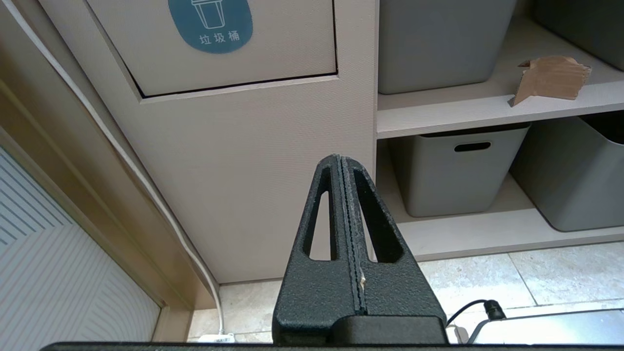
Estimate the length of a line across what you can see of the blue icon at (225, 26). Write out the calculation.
Actual span ≈ 9.9 cm
Endpoints: (176, 26), (252, 26)
Span in pixels = 252 − 176 = 76 px
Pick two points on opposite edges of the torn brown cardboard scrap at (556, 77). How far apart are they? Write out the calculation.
Actual span ≈ 11.1 cm
Endpoints: (520, 82), (589, 74)
Span in pixels = √((589 − 520)² + (82 − 74)²) = 69 px
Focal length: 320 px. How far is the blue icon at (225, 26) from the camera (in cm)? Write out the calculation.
Distance from the camera = focal length × actual span / span in pixels = 320 × 9.9 / 76 = 41.7 cm
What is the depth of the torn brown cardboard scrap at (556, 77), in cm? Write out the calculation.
Distance from the camera = focal length × actual span / span in pixels = 320 × 11.1 / 69 = 51.5 cm
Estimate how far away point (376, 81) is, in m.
0.47
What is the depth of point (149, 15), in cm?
40.2
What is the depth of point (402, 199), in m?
0.91
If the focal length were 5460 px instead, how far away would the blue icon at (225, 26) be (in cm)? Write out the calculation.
Distance from the camera = focal length × actual span / span in pixels = 5460 × 9.9 / 76 = 711.2 cm
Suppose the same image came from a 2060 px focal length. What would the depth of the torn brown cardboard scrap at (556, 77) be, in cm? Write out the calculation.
Distance from the camera = focal length × actual span / span in pixels = 2060 × 11.1 / 69 = 331.4 cm
